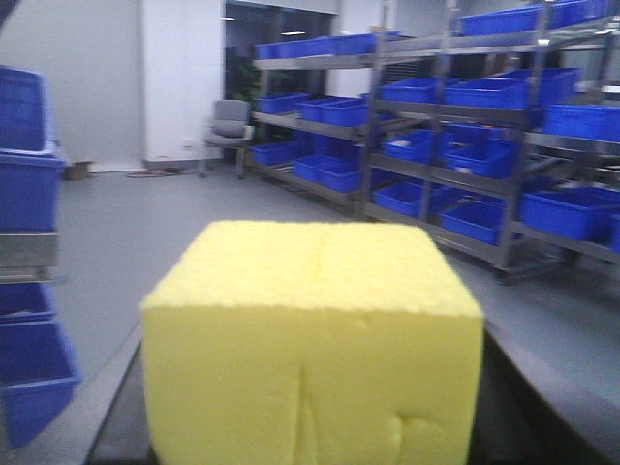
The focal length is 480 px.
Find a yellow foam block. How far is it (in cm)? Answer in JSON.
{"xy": [314, 328], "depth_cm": 7.1}
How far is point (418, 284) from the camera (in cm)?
7.9
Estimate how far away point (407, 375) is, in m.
0.07
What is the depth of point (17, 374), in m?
1.35
